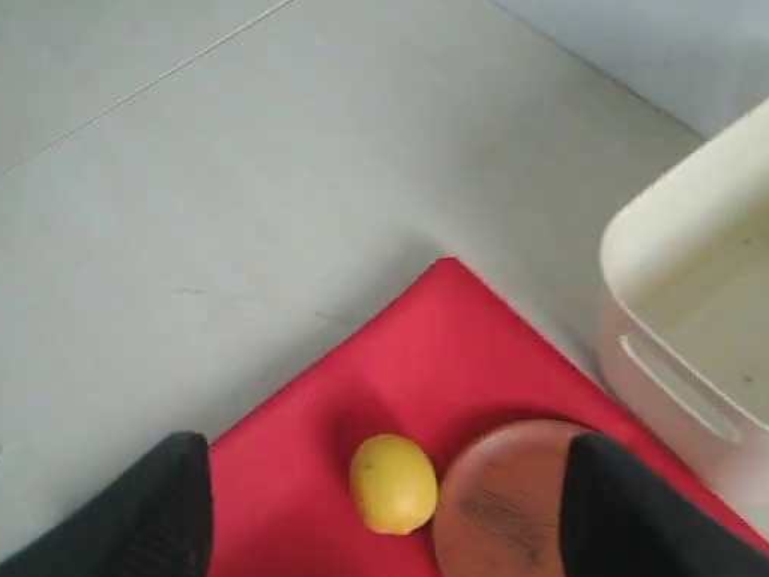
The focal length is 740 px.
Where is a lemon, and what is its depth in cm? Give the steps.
Pixel: (391, 481)
Opposite edges: (383, 435), (405, 535)
Span in pixels = √((405 − 383)² + (535 − 435)²) = 102 px
Real span ≈ 6.4 cm
Depth = focal length × real span / span in pixels = 740 × 6.4 / 102 = 46.4 cm
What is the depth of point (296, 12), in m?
0.825
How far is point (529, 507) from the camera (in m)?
0.493
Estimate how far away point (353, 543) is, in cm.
50.0
